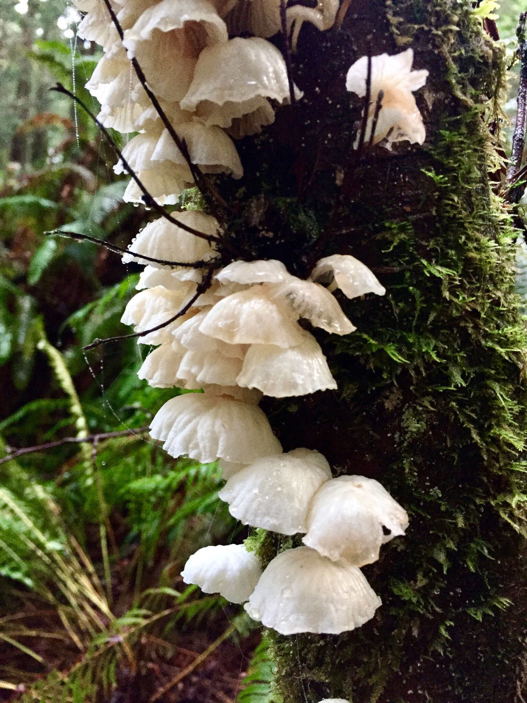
Q: Quick check: width of the cluster of white mushroom seen at (242,436)? A rough figure will do.
A: 9 cm
Q: What is the distance between the camera and the thin dark twig seen at (127,250)? A rough figure will do.
A: 22 cm
Q: The length of the cluster of white mushroom seen at (242,436) is what? A rough figure will do.
A: 15 cm
Q: From end to end, how long is the bell-shaped mushroom cap seen at (312,595)? A rough figure will do.
A: 4 cm
Q: How far away from the viewer does the cluster of white mushroom seen at (242,436) sit? A rough figure will do.
A: 20 cm
Q: Determine the distance from the cluster of white mushroom seen at (242,436) to the thin dark twig seen at (127,250). A rough figure will do.
A: 8 cm
